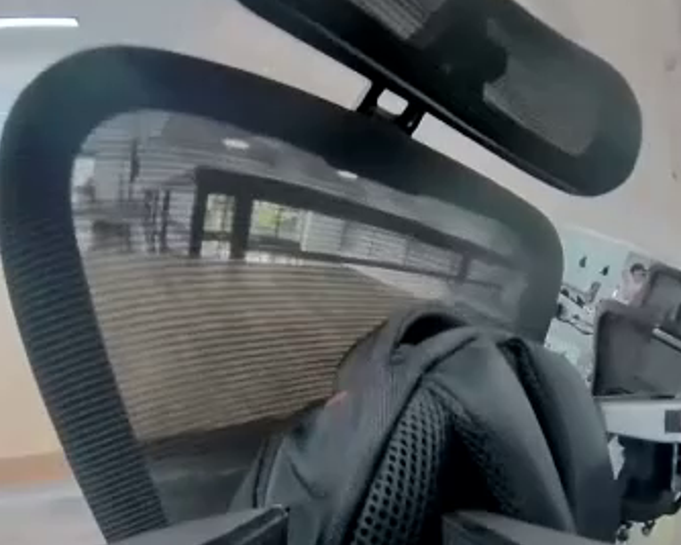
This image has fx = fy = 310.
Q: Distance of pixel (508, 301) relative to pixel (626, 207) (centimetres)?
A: 644.5 cm
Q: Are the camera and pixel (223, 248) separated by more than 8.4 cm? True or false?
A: true
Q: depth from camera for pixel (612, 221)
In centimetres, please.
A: 471.6 cm
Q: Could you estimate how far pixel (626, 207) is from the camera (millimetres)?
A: 4396 mm
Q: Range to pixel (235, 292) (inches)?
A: 7.9 in
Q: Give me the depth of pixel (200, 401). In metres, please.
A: 0.195 m
